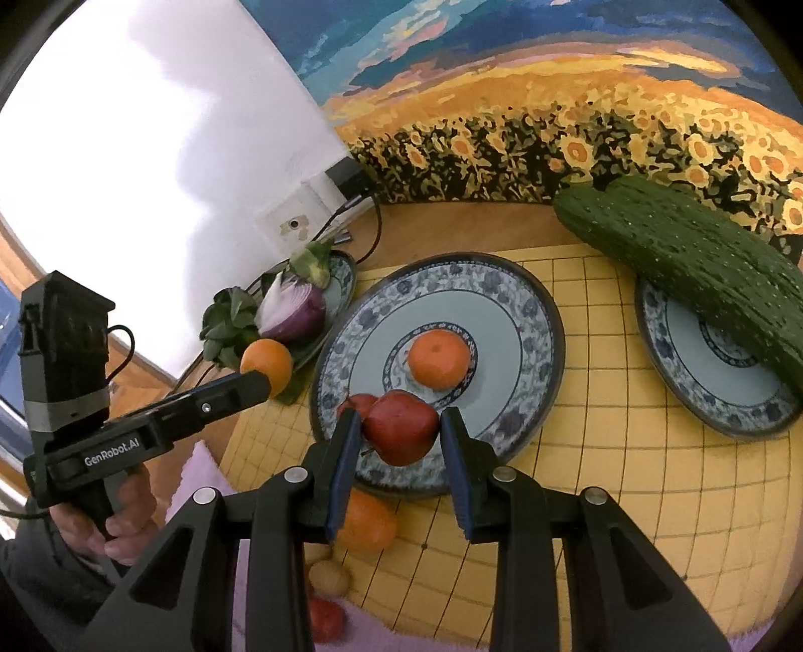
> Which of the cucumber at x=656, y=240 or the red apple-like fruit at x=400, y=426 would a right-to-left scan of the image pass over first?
the cucumber
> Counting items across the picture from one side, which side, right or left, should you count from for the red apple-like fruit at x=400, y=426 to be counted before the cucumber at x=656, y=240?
left
